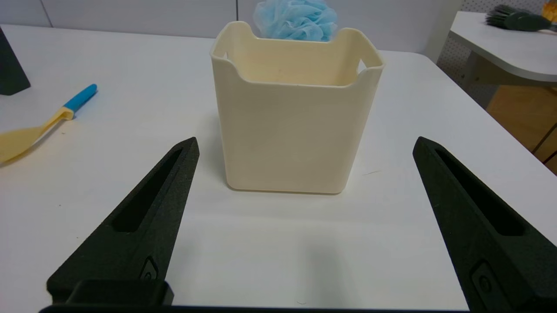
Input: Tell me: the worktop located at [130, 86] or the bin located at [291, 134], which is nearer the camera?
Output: the bin
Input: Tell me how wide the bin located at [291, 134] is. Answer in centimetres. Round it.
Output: 11 centimetres
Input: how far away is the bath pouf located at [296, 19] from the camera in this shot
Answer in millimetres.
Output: 448 millimetres
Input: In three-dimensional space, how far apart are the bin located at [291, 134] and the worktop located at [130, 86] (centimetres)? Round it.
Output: 32 centimetres
